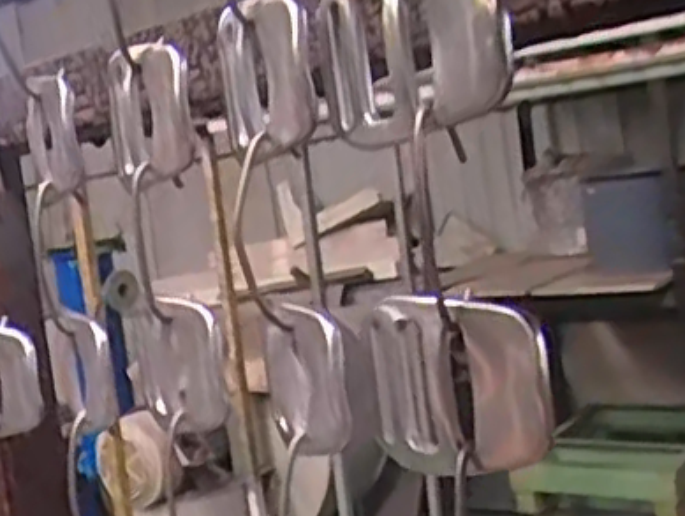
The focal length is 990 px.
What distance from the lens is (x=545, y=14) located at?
0.225 metres

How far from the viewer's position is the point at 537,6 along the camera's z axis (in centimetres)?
22.6

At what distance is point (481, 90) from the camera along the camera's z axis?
148 mm

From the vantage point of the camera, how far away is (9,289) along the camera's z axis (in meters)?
0.434

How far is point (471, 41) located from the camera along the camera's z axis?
14.7cm

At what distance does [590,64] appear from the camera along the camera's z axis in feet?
6.613

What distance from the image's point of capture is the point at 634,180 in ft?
9.401

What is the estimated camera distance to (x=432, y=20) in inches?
5.96

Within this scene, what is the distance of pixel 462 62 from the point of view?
0.488 ft
